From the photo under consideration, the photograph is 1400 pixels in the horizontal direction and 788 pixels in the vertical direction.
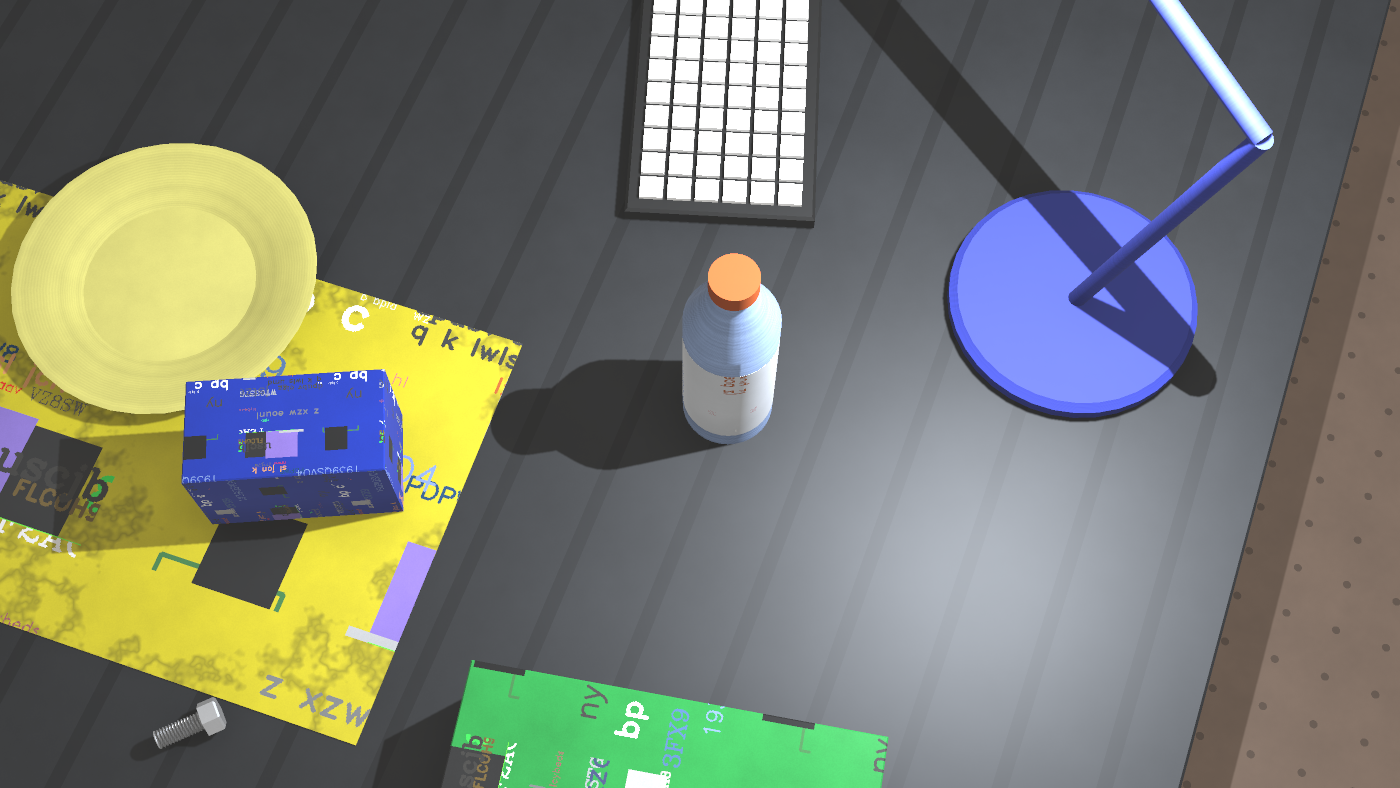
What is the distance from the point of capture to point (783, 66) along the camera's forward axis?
48.97 inches

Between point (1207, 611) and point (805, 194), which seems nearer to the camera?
point (1207, 611)

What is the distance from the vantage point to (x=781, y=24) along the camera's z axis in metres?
1.254

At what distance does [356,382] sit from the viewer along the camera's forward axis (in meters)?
1.077

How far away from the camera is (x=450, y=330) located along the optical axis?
1.176 metres

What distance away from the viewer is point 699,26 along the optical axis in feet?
4.111

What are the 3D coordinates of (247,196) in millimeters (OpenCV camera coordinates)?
(-309, -135, 1201)

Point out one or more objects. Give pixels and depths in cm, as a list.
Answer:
- plate (163, 276): 118.5 cm
- bolt (193, 724): 105.7 cm

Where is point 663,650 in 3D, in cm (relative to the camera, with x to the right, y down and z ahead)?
(-2.3, 15.9, 109.1)

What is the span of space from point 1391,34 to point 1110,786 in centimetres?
141.4

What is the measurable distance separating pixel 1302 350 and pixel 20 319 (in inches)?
54.91

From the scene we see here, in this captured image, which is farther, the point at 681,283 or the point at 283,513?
the point at 681,283

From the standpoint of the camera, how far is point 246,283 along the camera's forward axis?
118.4cm

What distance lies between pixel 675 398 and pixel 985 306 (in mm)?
215

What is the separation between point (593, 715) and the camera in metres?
1.007

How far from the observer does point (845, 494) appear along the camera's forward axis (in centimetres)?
113.3

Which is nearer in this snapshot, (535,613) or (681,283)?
(535,613)

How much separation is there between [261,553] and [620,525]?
0.228m
